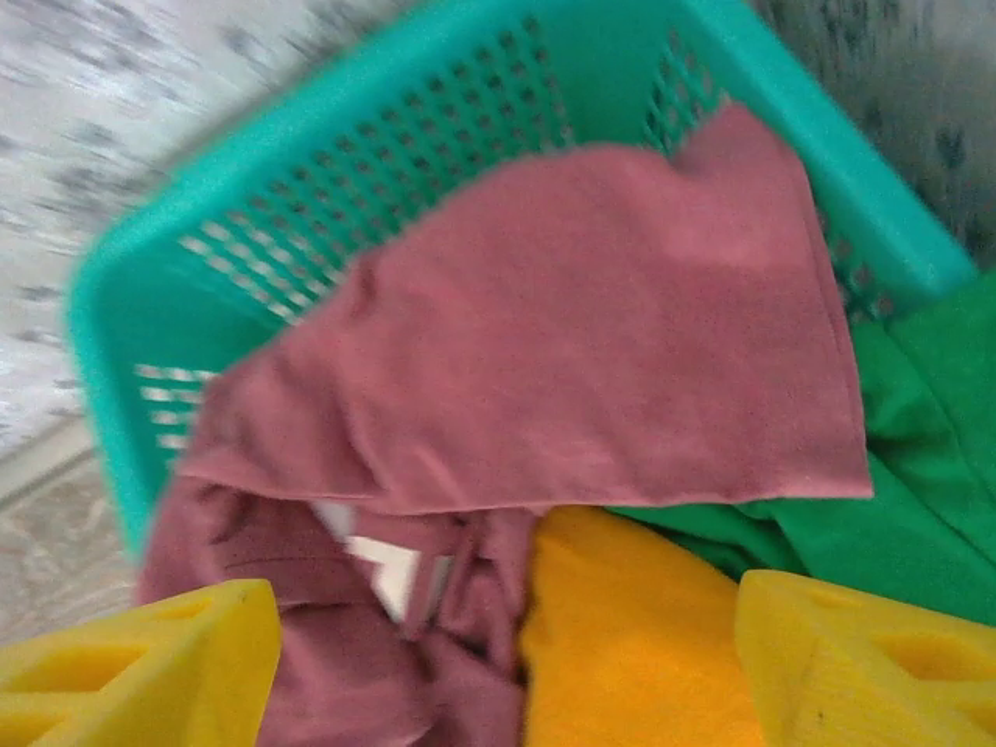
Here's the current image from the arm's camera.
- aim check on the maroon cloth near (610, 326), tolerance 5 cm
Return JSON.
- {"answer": true}
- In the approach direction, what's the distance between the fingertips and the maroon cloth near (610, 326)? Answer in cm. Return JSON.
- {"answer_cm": 10.1}
